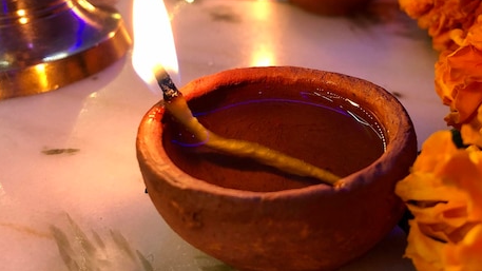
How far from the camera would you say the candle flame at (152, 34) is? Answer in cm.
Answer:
27 centimetres.
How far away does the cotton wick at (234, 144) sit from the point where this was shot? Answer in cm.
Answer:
24 centimetres.
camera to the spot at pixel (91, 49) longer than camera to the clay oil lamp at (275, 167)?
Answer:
Yes.
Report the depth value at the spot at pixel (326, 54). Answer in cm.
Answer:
34 centimetres.
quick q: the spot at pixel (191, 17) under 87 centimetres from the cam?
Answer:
Yes.
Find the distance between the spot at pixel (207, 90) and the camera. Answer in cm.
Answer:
25 centimetres.
